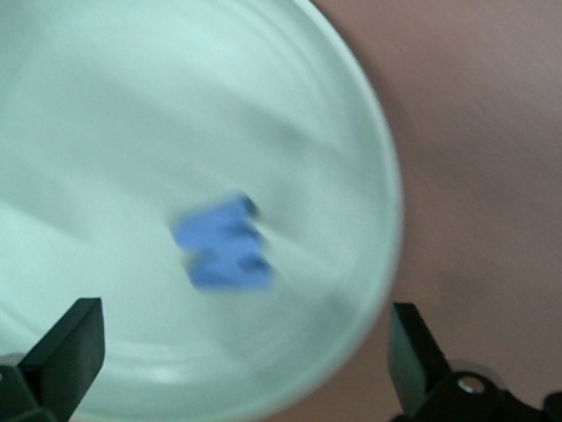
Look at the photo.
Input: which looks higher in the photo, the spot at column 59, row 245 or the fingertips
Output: The spot at column 59, row 245 is higher in the photo.
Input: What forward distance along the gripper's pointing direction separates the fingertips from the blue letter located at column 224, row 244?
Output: Approx. 2.5 centimeters.
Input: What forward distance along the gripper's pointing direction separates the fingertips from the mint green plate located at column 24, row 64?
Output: Approx. 2.2 centimeters.
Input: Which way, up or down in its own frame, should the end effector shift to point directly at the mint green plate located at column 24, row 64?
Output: The gripper should go up.
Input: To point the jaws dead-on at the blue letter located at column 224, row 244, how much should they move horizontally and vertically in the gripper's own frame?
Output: Go 1.0 centimeters to the left and 2.1 centimeters up.
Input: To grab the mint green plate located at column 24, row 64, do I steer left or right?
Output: Left, no doubt.
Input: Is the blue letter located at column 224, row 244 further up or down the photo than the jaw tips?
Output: In the photo, the blue letter located at column 224, row 244 appears further up.
